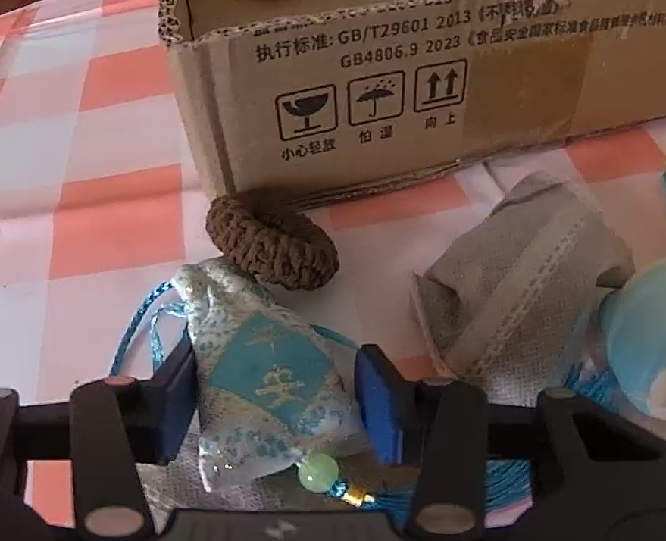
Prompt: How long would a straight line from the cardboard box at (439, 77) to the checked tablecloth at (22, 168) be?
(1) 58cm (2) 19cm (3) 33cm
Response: 2

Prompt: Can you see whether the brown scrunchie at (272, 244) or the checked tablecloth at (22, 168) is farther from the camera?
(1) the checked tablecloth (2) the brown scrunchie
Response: 1

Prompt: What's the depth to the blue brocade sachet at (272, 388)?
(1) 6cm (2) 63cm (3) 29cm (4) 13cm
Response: 4

